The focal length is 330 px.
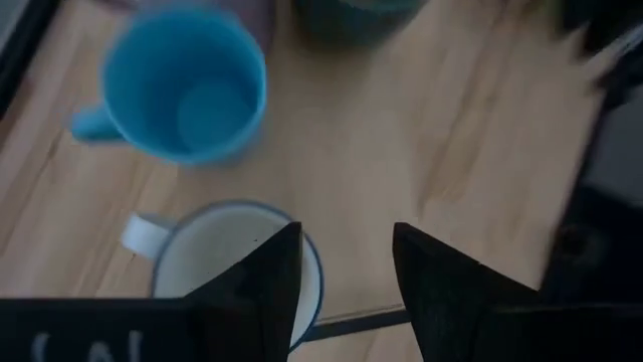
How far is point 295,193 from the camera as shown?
0.259m

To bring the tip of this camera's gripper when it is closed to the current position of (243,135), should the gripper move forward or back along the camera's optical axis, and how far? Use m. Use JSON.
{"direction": "forward", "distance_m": 0.064}

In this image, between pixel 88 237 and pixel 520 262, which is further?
pixel 520 262

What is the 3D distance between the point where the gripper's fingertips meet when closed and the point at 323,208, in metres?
0.152

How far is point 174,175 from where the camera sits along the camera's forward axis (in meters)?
0.395

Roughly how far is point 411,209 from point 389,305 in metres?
0.080

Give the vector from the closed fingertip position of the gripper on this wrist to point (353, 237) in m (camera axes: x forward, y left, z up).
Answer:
(0.154, -0.014, -0.024)

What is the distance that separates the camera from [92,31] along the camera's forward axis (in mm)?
397

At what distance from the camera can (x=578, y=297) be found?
1.403 feet

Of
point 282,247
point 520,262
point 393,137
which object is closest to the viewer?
point 282,247

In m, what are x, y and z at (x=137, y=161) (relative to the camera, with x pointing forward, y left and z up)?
(0.390, 0.225, 0.027)

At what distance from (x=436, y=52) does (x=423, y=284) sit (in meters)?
0.440

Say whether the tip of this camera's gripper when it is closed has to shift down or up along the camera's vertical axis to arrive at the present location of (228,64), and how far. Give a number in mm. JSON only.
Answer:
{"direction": "up", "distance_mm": 102}

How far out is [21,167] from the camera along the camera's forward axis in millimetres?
365

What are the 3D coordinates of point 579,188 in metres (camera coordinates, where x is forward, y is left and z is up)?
(0.470, -0.373, -0.007)

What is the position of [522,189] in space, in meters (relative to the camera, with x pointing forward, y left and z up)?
(0.456, -0.281, -0.008)

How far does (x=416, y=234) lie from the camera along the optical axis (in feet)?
0.307

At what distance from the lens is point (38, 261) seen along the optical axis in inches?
13.98

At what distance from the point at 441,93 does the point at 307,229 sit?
30.2cm

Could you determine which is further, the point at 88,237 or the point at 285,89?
the point at 88,237

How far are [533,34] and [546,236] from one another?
0.296 metres

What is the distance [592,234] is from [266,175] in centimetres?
43.3

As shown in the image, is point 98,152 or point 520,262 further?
point 520,262

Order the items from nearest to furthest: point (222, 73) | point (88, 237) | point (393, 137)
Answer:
point (222, 73), point (393, 137), point (88, 237)

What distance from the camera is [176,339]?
0.114 ft

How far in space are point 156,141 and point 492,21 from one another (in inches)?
19.19

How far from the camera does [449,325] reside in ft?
0.232
